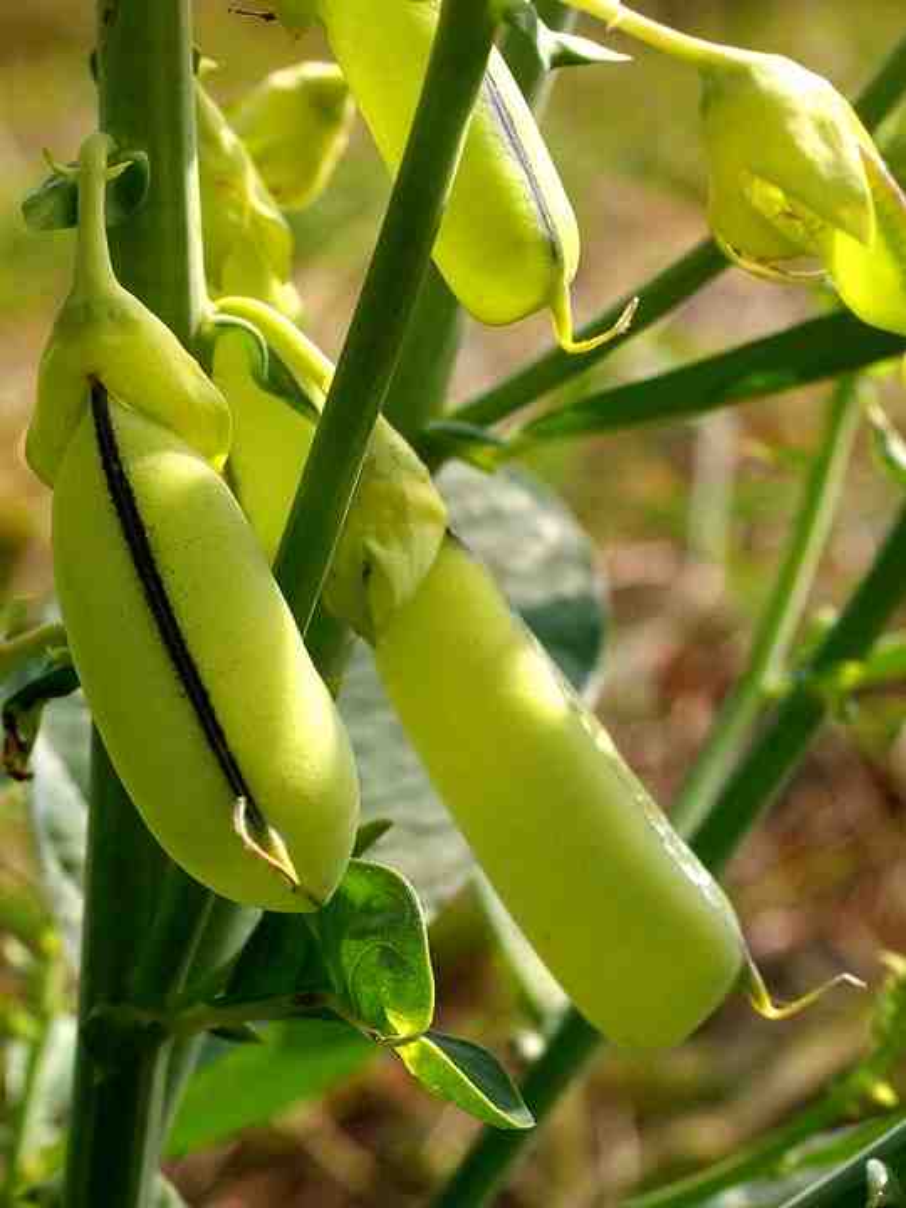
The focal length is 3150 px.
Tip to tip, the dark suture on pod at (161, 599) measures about three centimetres.
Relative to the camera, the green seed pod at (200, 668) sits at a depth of twenty centimetres.
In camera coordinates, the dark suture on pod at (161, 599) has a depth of twenty centimetres.
